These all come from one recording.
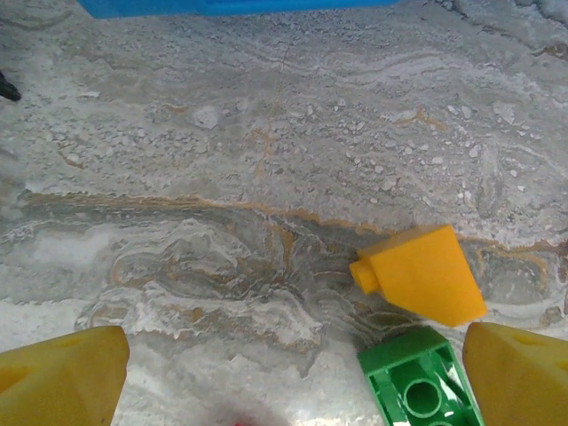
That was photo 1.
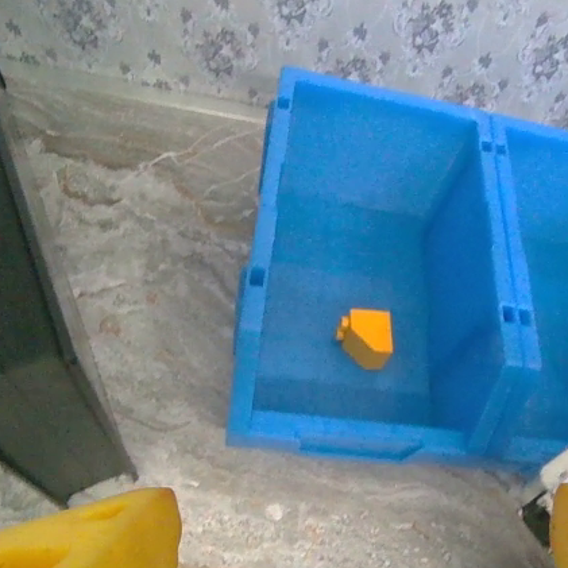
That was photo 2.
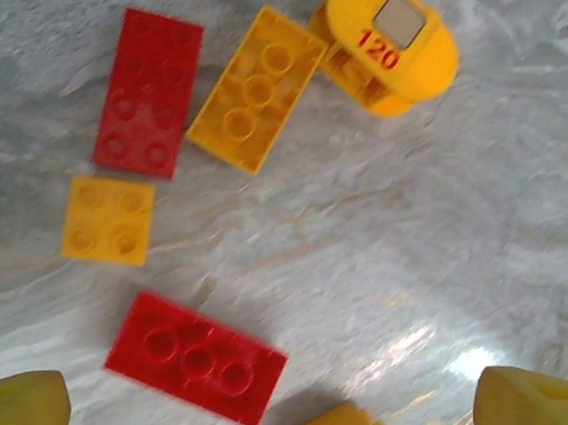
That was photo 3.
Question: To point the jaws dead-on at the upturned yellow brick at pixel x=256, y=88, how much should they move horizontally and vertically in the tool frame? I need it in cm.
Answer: 0.5cm left, 2.5cm up

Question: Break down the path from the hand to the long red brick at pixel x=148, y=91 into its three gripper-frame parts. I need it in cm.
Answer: 4.7cm left, 2.6cm up, 13.0cm forward

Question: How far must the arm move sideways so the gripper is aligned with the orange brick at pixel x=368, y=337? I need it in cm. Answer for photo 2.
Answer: 0.4cm right

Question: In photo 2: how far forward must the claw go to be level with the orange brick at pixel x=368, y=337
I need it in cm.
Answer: 25.1cm

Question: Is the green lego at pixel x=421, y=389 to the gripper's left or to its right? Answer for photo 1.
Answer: Right

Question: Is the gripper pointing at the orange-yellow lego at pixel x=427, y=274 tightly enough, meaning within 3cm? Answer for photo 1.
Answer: No

